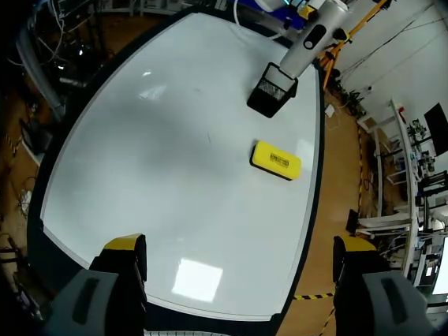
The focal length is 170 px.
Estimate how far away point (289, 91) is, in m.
0.33
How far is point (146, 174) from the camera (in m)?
0.27
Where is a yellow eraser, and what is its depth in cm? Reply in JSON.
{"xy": [270, 158], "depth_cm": 33.1}
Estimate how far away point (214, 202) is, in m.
0.29
